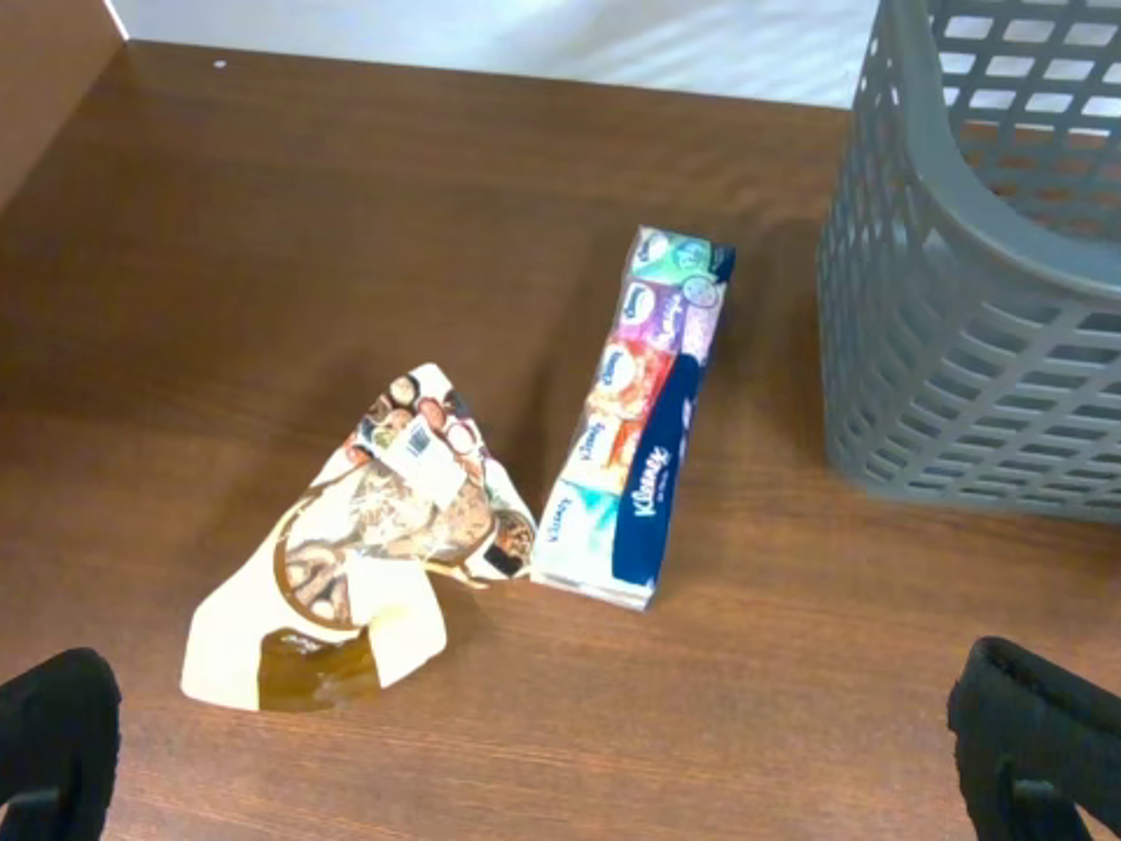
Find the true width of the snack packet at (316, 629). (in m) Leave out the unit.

0.117

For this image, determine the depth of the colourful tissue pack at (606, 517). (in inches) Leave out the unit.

17.3

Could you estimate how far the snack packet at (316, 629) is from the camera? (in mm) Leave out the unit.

423

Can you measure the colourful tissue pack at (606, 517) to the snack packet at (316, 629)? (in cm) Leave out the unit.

17.4

